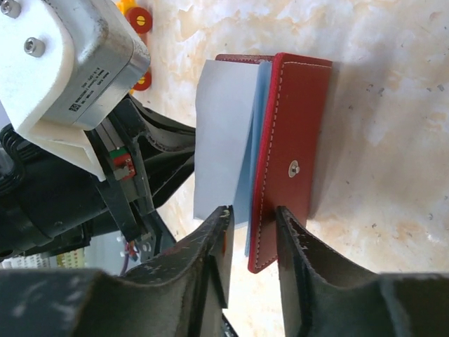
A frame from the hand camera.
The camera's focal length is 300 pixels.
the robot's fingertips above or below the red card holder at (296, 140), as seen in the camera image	below
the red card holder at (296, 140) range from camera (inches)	6.3
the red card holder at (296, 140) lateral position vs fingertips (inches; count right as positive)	+0.9
